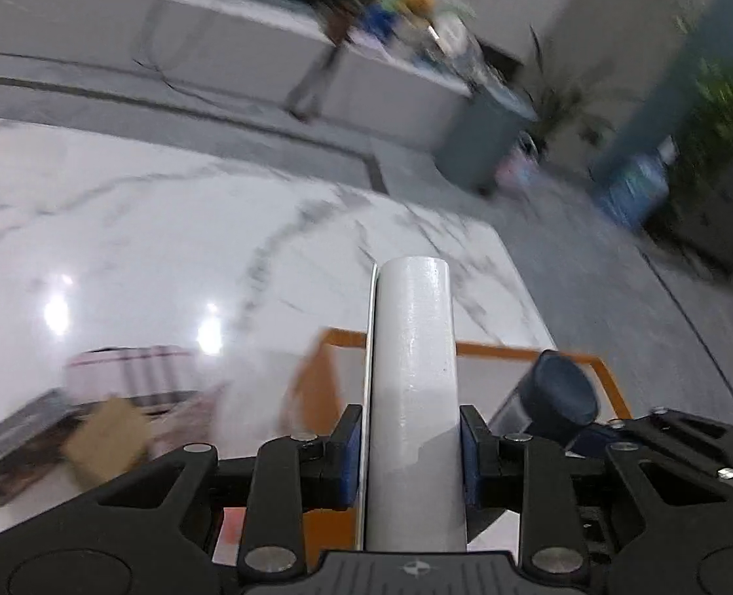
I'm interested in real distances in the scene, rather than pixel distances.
the point at column 585, row 310 / the point at column 238, row 311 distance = 1.46 m
range to the point at column 392, row 154 = 1.84 m
nearest pick (the point at column 187, row 37, the point at column 501, row 316) = the point at column 501, row 316
the point at column 239, row 283 distance to camera = 0.49 m
the point at column 239, row 283 distance from the point at column 392, row 154 = 1.47 m
distance camera to the point at column 420, row 4 = 1.66 m
